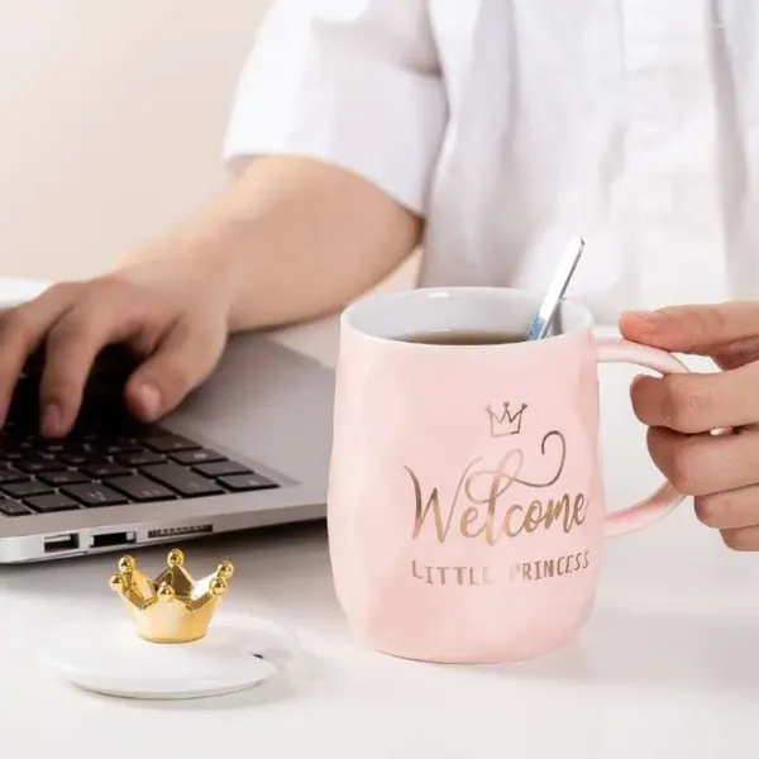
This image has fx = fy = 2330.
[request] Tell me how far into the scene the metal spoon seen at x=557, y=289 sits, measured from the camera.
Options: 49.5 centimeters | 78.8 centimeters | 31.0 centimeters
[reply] 78.8 centimeters
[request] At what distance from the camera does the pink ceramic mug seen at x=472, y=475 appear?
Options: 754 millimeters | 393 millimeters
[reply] 754 millimeters
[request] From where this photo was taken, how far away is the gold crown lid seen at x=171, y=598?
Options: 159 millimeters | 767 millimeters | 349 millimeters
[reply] 767 millimeters
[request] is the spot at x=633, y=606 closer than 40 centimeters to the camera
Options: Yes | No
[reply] No
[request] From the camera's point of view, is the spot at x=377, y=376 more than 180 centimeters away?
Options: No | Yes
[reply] No
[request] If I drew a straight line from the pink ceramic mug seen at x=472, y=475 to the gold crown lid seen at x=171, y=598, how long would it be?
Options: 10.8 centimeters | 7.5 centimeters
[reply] 10.8 centimeters
